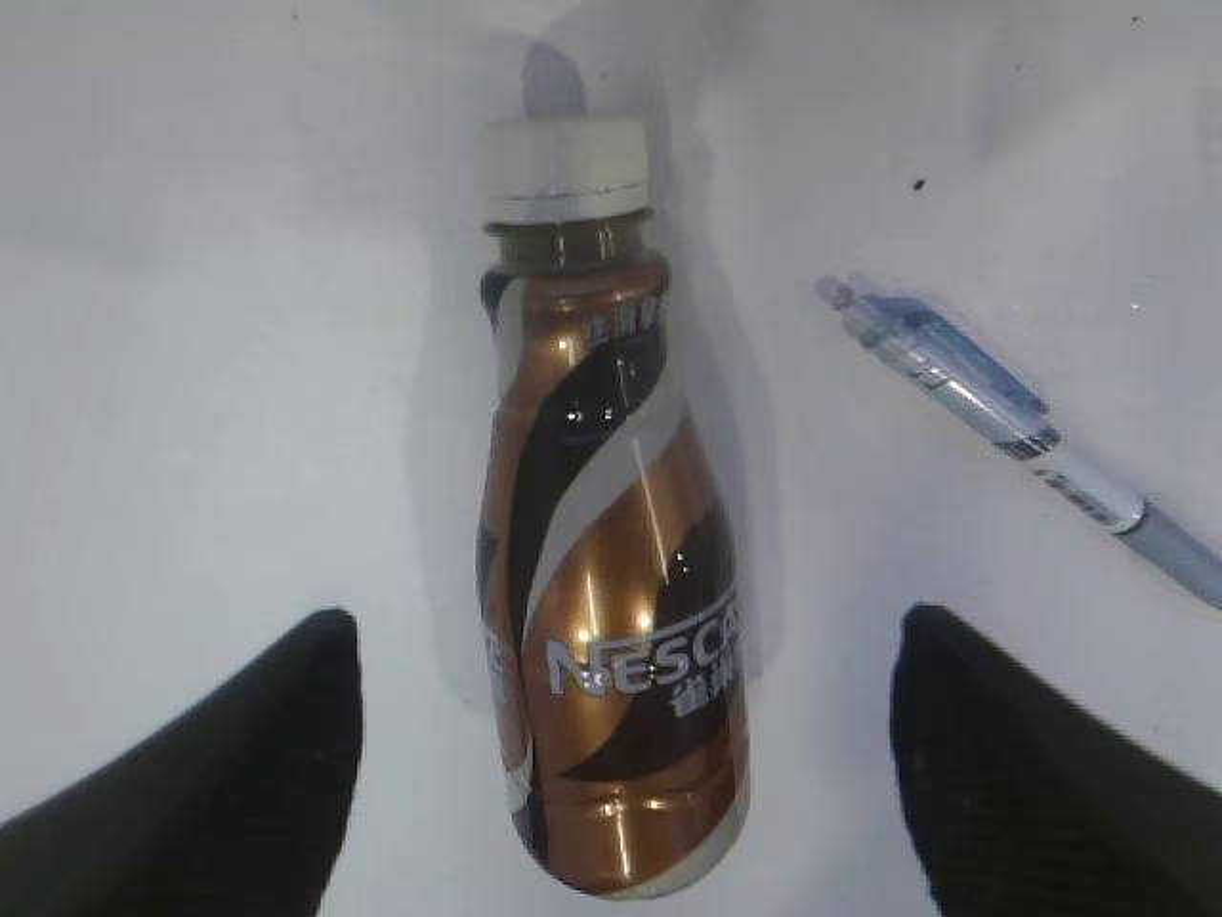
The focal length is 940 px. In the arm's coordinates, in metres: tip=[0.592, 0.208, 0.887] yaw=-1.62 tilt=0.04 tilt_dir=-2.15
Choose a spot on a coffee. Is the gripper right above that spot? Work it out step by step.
Coffee: pixel (606, 610)
Going straight down, the gripper lands at: (614, 471)
Error right in the image ≈ -0.002 m
Error up in the image ≈ -0.027 m
Image right, in the arm's axes = (cos(yaw), sin(yaw)) = (cos(-1.62), sin(-1.62)) = (-0.049, -0.999)
Image up, in the arm's axes = (-sin(yaw), cos(yaw)) = (0.999, -0.049)
Move = error right · image right + error up · image up = -0.002 · (-0.049, -0.999) + (-0.027) · (0.999, -0.049) = (-0.027, 0.003) m
New position = tip + move = (0.592, 0.208) + (-0.027, 0.003) = (0.565, 0.211) m
Length of the move = √((-0.027)² + 0.003²) = 0.027 m
Lined up (within 0.02 m)? 0.027 ≥ 0.02, so no
